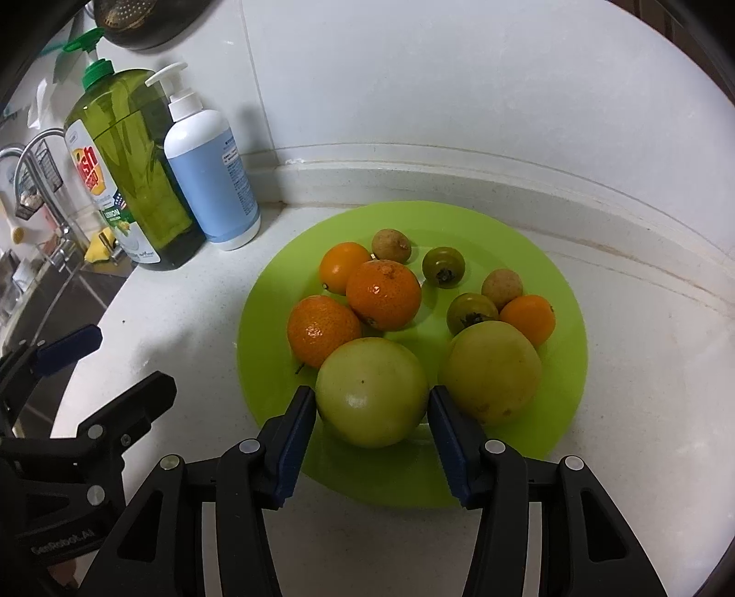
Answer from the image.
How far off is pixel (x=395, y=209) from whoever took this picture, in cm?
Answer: 22.5cm
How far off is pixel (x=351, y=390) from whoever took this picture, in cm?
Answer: 10.2cm
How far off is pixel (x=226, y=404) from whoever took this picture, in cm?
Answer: 15.7cm
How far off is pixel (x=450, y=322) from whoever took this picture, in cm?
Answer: 15.6cm
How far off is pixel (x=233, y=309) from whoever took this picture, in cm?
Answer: 20.3cm
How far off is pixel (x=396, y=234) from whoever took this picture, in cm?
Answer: 19.0cm
